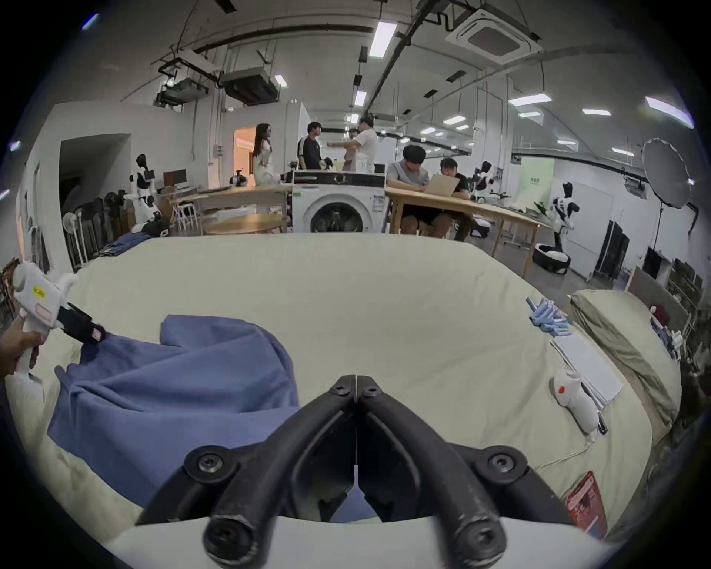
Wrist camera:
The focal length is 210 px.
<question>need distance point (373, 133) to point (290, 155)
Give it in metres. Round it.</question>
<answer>It comes to 3.75 metres.</answer>
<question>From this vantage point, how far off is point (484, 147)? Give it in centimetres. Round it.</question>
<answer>The camera is 456 centimetres from point (484, 147).</answer>
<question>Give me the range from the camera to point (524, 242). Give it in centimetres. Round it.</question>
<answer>Roughly 356 centimetres from the viewpoint.</answer>
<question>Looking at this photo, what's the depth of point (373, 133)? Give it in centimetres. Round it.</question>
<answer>240 centimetres or so.</answer>
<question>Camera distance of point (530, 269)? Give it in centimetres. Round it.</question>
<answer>Roughly 251 centimetres.</answer>
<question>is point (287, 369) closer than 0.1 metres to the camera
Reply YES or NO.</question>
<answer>NO</answer>
